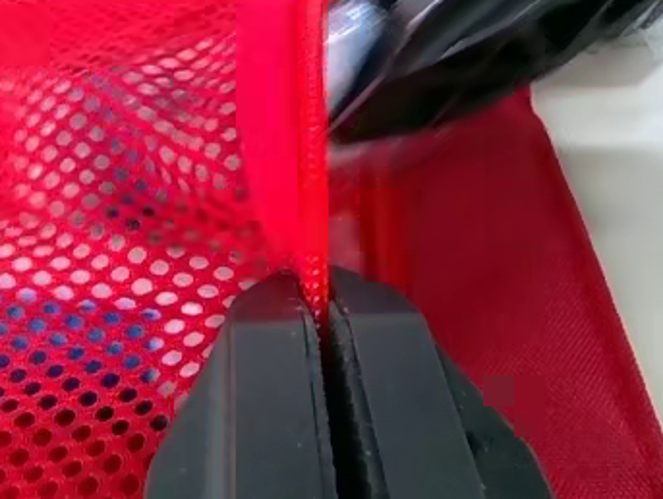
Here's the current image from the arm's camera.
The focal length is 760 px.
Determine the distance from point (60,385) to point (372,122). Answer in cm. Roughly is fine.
7 centimeters
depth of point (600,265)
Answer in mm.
153 millimeters
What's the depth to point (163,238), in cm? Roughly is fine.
12 centimeters
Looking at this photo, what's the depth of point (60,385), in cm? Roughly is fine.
11 centimeters
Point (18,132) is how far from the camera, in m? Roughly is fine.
0.15 meters
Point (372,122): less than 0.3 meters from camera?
yes
